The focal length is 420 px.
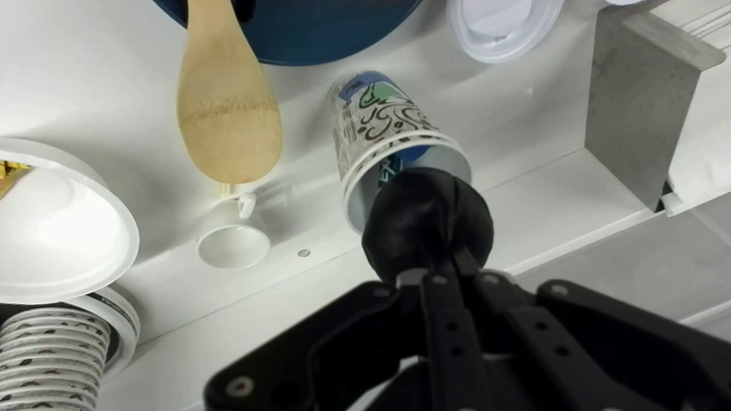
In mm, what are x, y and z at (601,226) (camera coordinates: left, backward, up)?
(-245, -440, -20)

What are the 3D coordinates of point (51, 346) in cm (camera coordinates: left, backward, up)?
(28.3, -37.4, -12.4)

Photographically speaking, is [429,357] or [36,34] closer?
[429,357]

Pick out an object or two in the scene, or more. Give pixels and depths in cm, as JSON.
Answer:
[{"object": "cup", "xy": [380, 117], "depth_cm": 25.9}, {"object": "napkin holder", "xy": [639, 103], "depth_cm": 35.4}, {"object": "white mug", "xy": [233, 245], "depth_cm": 39.2}]

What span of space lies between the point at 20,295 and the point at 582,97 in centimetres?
54.3

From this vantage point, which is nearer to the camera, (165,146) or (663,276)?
(165,146)

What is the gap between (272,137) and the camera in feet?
0.876

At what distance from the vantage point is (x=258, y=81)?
0.240 meters

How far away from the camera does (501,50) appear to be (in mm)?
338

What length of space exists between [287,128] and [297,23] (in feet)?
0.382

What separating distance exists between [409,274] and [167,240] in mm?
344

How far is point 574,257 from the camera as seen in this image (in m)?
0.508

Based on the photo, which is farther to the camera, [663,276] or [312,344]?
[663,276]

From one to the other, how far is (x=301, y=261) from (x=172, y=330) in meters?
0.190

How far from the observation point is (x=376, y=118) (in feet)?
0.853

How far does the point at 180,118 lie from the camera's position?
0.240 m

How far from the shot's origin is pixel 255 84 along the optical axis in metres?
0.240

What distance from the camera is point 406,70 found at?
34.8cm
